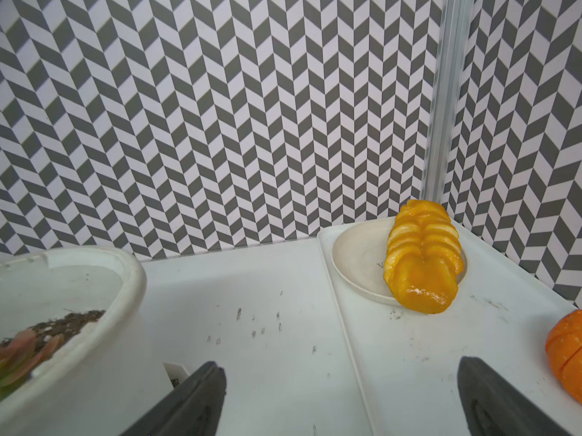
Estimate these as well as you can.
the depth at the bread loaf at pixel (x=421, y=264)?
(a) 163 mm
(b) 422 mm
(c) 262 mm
(c) 262 mm
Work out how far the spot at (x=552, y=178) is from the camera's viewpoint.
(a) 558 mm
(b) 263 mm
(b) 263 mm
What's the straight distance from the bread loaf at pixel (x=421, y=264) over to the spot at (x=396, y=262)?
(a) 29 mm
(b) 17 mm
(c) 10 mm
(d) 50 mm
(a) 29 mm
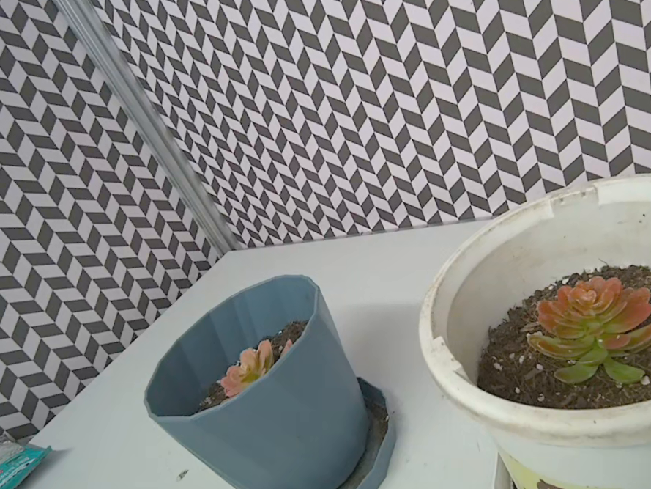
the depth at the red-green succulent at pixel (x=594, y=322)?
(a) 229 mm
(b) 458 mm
(a) 229 mm
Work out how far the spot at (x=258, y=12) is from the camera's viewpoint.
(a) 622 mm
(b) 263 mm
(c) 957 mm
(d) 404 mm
(a) 622 mm
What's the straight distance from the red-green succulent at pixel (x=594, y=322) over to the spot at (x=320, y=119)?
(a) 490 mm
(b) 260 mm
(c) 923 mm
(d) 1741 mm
(a) 490 mm
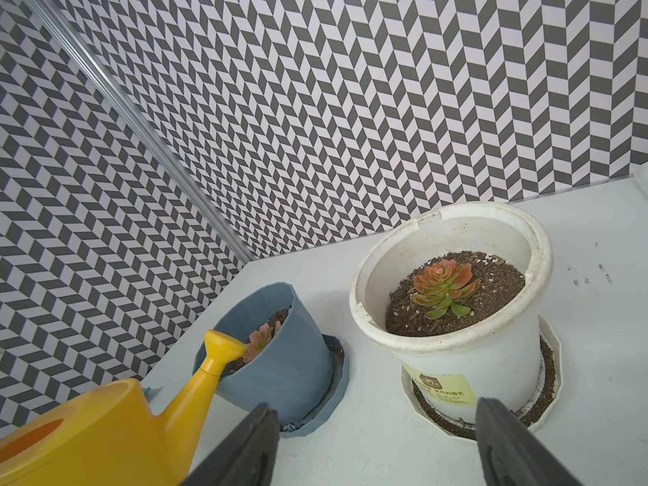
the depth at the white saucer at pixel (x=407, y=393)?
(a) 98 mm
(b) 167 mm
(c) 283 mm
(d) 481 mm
(c) 283 mm
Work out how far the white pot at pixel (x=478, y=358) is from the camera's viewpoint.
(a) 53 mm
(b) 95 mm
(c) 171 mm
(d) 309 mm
(c) 171 mm
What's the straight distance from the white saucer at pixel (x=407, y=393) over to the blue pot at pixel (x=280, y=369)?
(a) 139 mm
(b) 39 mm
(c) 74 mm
(a) 139 mm
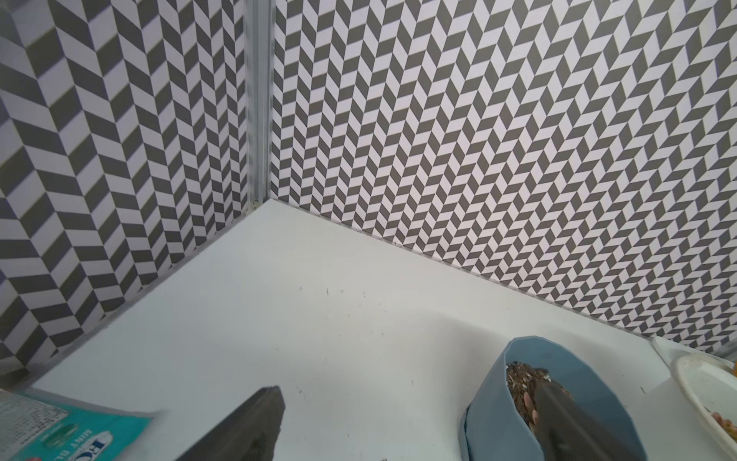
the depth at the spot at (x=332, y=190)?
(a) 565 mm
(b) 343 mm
(a) 565 mm
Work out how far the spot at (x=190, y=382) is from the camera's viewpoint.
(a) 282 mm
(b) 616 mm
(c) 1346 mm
(a) 282 mm
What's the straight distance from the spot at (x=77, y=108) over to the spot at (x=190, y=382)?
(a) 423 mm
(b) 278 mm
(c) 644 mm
(b) 278 mm
